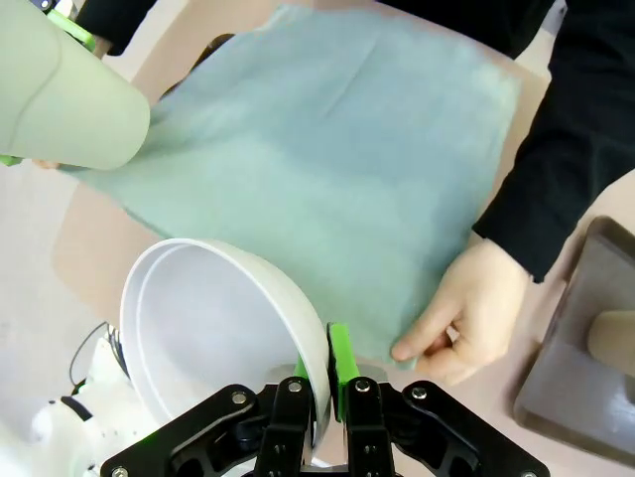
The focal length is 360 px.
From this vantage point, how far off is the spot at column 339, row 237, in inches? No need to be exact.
Approximately 15 in.

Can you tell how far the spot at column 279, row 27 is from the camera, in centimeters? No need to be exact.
Roughly 44 cm from the viewpoint.

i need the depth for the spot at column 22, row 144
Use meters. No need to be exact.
That's 0.13 m.

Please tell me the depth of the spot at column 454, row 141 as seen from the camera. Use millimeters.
The camera is 390 mm from the spot at column 454, row 141.

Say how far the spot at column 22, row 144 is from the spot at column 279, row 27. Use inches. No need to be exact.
Around 16 in.

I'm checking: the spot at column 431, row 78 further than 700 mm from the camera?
No

